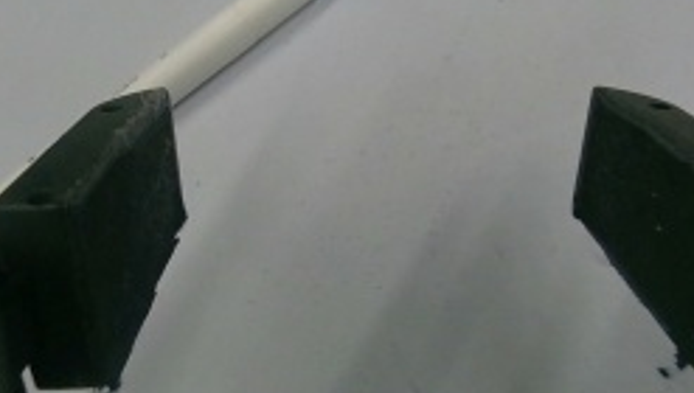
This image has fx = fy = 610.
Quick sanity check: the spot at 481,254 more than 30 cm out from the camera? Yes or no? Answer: no
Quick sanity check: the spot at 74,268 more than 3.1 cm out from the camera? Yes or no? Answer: yes
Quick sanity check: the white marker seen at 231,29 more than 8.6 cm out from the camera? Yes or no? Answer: yes
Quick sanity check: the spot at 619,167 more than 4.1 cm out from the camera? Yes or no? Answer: yes
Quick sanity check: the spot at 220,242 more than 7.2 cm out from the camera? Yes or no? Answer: yes
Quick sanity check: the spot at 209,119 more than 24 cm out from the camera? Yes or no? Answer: no
